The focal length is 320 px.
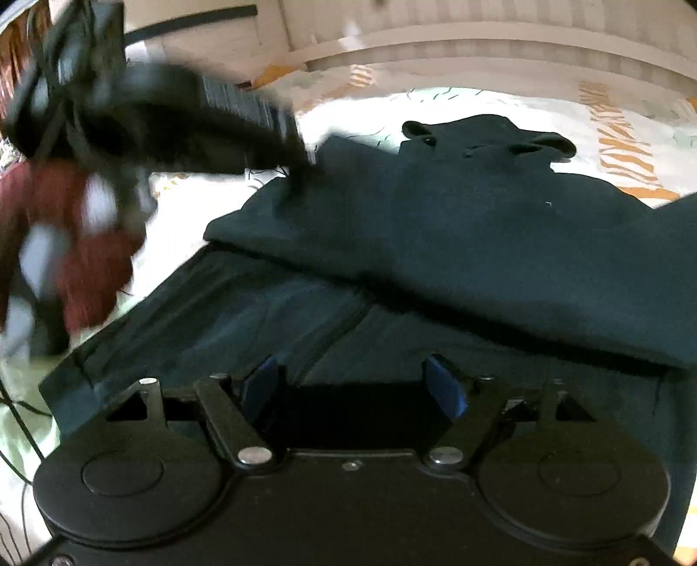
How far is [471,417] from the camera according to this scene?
69mm

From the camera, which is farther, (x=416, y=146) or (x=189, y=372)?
(x=416, y=146)

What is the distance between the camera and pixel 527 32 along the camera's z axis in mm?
681

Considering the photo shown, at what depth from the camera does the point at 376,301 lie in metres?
0.205

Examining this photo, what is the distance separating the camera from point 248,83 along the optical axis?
109.3 centimetres

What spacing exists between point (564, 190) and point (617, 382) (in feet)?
0.673

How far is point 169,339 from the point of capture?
0.213m

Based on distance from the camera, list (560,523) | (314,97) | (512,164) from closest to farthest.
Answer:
(560,523) < (512,164) < (314,97)

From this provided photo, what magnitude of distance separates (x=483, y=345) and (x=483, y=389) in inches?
3.44

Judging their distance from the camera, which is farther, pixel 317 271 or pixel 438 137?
pixel 438 137

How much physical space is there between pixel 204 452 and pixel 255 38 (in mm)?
1537

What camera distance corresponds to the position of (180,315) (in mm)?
233

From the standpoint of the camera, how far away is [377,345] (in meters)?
0.177

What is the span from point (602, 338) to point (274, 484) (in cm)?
16.9

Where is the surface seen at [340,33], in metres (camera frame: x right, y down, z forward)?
(-0.053, -1.049, 1.046)

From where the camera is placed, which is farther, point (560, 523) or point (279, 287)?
point (279, 287)

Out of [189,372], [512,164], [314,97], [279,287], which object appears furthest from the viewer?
[314,97]

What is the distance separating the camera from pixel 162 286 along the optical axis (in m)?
0.276

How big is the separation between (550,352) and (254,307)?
19.2 cm

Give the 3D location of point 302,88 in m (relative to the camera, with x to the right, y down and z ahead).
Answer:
(-0.182, -0.713, 1.001)

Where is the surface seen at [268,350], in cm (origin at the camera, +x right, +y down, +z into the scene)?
(-5.1, 3.8, 18.9)

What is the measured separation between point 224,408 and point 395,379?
4.00 inches

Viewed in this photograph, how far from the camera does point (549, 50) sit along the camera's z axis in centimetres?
69.3
